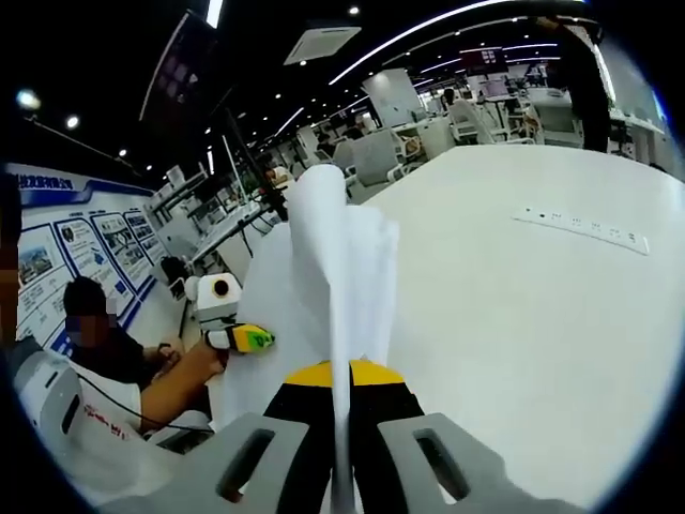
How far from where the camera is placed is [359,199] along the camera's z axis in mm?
2010

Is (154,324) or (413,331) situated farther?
(154,324)

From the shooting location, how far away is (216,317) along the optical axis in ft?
0.918

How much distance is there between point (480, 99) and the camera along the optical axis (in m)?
2.584

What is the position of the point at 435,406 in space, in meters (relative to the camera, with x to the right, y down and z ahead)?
(0.081, 0.129, 0.156)

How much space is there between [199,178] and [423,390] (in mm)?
5005

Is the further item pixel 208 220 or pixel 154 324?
pixel 208 220

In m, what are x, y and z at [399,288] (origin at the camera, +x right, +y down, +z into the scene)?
(0.079, 0.040, 0.308)

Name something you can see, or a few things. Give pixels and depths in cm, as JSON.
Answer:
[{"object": "white table", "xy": [514, 322], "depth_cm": 17.8}]

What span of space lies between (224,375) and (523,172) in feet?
2.586

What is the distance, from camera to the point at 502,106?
2.878 metres

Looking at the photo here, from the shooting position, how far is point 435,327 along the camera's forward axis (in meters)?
0.229

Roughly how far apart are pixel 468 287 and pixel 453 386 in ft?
0.425

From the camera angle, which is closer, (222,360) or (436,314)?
(436,314)

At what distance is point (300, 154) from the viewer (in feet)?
16.006

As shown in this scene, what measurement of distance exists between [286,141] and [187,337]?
4656 millimetres

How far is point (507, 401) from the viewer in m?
0.123

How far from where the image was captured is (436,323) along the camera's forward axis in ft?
0.758
